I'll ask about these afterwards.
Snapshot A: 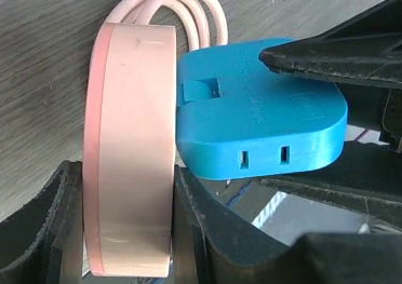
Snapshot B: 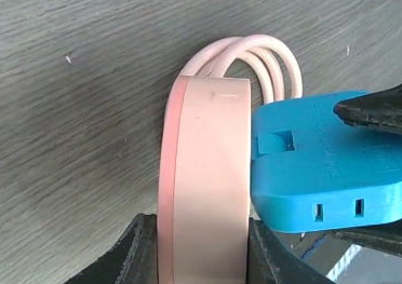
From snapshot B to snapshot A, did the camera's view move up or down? Down
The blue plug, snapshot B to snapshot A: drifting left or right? Left
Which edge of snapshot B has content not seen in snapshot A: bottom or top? Top
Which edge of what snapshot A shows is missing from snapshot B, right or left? Right
